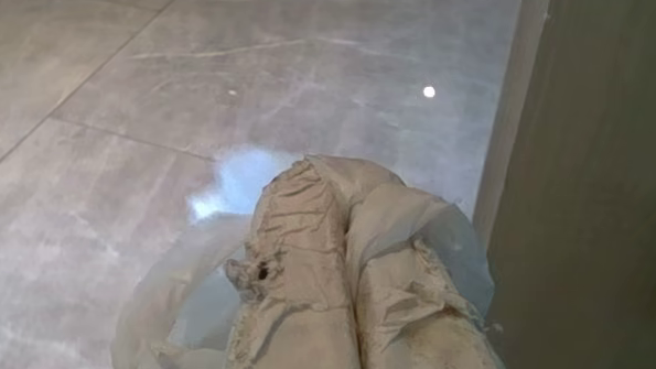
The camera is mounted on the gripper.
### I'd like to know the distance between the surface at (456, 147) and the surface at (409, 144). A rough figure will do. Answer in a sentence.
The distance of the surface at (456, 147) from the surface at (409, 144) is about 8 cm.

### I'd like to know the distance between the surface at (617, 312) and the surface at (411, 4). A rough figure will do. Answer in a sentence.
The distance of the surface at (617, 312) from the surface at (411, 4) is about 127 cm.

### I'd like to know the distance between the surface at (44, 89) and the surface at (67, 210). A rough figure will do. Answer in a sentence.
The distance of the surface at (44, 89) from the surface at (67, 210) is about 37 cm.

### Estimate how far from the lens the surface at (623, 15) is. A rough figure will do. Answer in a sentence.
The distance between the lens and the surface at (623, 15) is 37 cm.

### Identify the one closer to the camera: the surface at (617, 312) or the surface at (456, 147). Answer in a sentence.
Comparing the surface at (617, 312) with the surface at (456, 147), the nearer to the camera is the surface at (617, 312).

